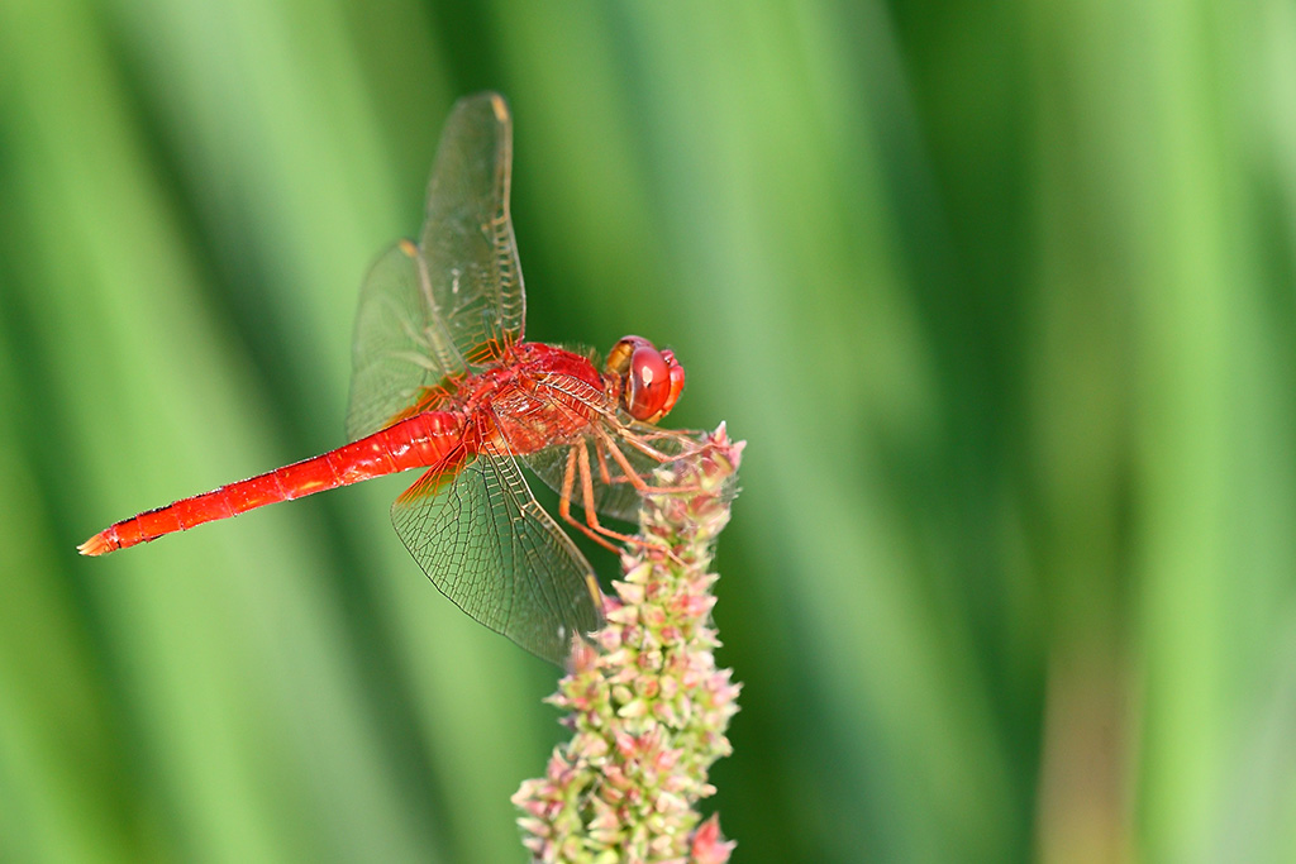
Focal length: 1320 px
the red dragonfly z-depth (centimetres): 8.9
